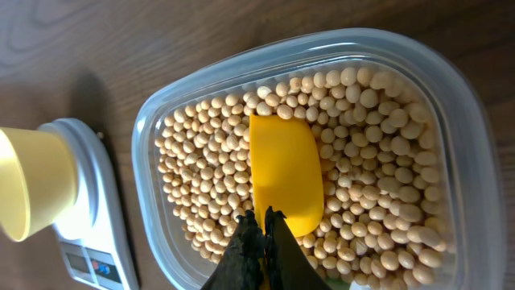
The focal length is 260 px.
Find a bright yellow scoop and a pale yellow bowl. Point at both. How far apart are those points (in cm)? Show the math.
Bright yellow scoop: at (286, 176), depth ≈ 11.2 cm
Pale yellow bowl: at (38, 170), depth ≈ 24.3 cm
Offset in the image plane ≈ 21.7 cm
Depth offset = 24.3 - 11.2 = 13.1 cm
Straight-line distance = √(offset in the image plane² + depth offset²) = √(21.7² + 13.1²) = 25.3 cm
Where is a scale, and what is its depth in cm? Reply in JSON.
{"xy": [90, 228], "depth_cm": 29.6}
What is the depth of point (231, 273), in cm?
6.1
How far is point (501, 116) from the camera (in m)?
0.119
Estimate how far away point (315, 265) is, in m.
0.125
